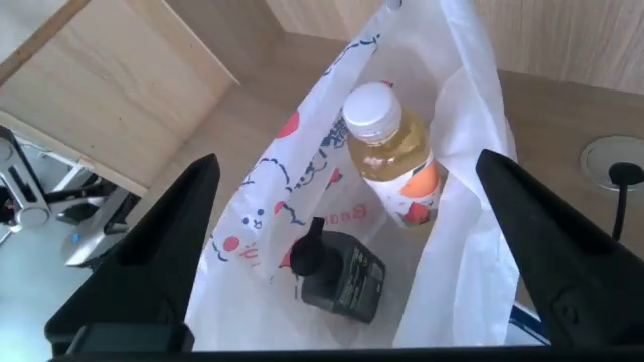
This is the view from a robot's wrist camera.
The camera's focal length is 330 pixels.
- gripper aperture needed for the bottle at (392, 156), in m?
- Approx. 0.056 m
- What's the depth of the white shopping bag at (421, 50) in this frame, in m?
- Approx. 0.258 m
